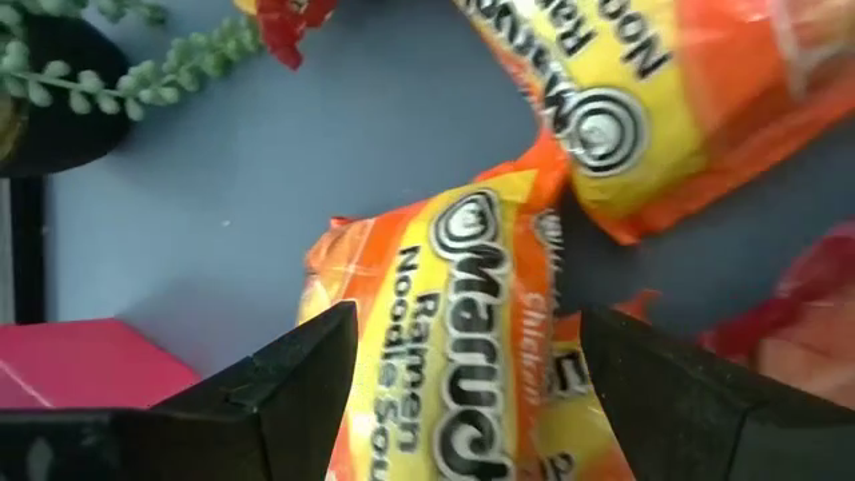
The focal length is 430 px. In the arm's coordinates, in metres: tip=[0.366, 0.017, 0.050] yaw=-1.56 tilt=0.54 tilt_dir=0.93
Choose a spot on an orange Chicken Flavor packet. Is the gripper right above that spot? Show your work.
Orange Chicken Flavor packet: at (444, 266)
Going straight down, the gripper lands at: (471, 320)
Error right in the image ≈ -0.007 m
Error up in the image ≈ 0.014 m
Image right, in the arm's axes = (cos(yaw), sin(yaw)) = (cos(-1.56), sin(-1.56)) = (0.011, -1.000)
Image up, in the arm's axes = (-sin(yaw), cos(yaw)) = (1.000, 0.011)
Move = error right × image right + error up × image up = -0.007 × (0.011, -1.000) + 0.014 × (1.000, 0.011) = (0.014, 0.007) m
New position = tip + move = (0.366, 0.017) + (0.014, 0.007) = (0.380, 0.024) m
Length of the move = √(0.014² + 0.007²) = 0.016 m
Lined up (within 0.02 m)? 0.016 < 0.02, so yes
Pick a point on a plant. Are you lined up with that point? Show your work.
Plant: at (203, 54)
Going straight down, the gripper lands at: (471, 320)
Error right in the image ≈ -0.149 m
Error up in the image ≈ 0.108 m
Image right, in the arm's axes = (cos(yaw), sin(yaw)) = (cos(-1.56), sin(-1.56)) = (0.011, -1.000)
Image up, in the arm's axes = (-sin(yaw), cos(yaw)) = (1.000, 0.011)
Move = error right × image right + error up × image up = -0.149 × (0.011, -1.000) + 0.108 × (1.000, 0.011) = (0.106, 0.150) m
New position = tip + move = (0.366, 0.017) + (0.106, 0.150) = (0.472, 0.167) m
Length of the move = √(0.106² + 0.150²) = 0.184 m
Lined up (within 0.02 m)? 0.184 ≥ 0.02, so no
